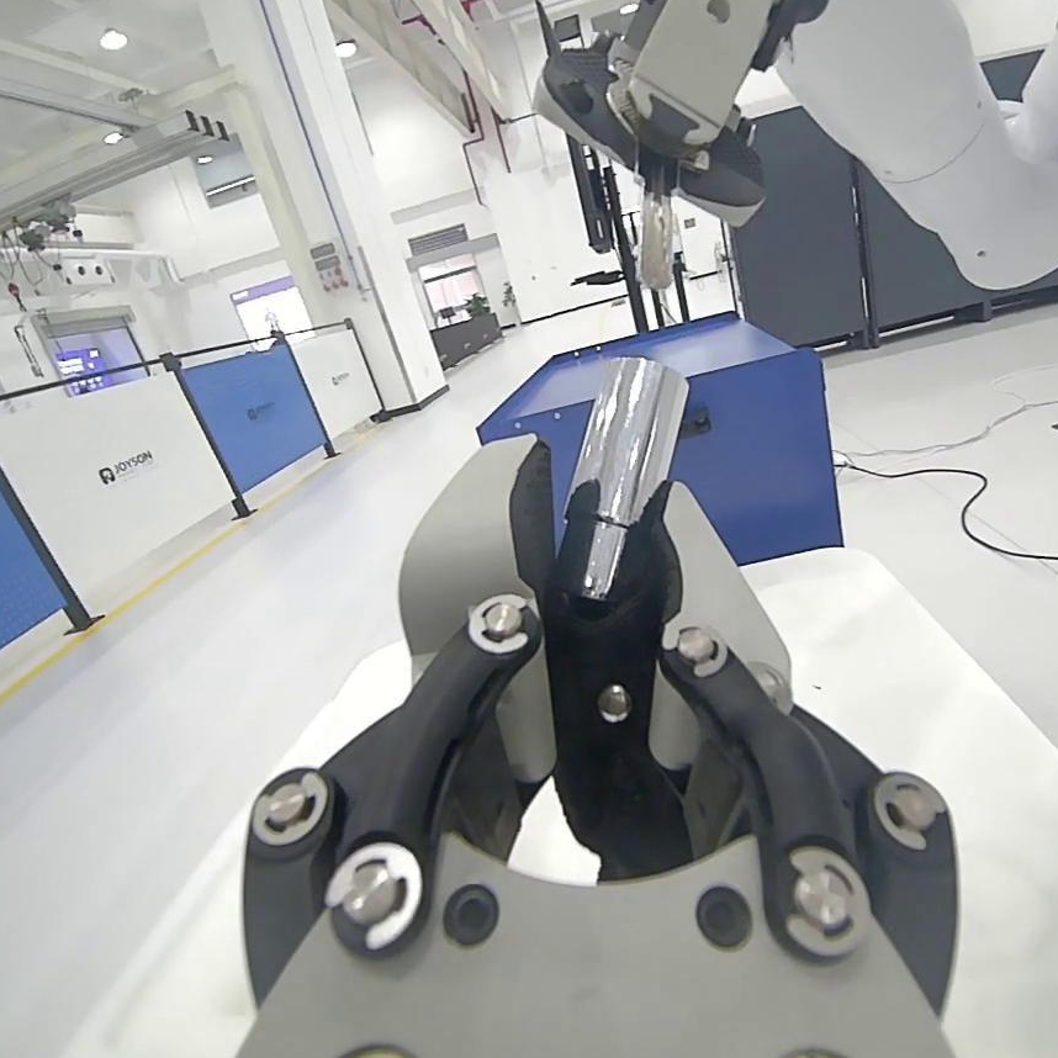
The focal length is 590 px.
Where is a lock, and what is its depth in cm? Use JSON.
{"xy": [615, 480], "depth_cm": 12.4}
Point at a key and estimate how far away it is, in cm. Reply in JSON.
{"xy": [659, 228], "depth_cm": 13.2}
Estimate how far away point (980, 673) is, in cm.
43.4
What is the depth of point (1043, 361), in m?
2.918
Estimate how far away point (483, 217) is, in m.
7.838
